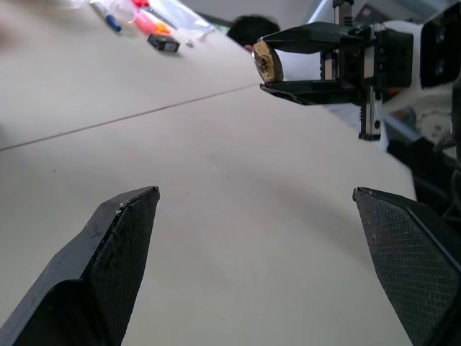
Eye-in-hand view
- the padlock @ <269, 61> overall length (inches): 1
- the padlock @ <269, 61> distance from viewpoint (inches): 7
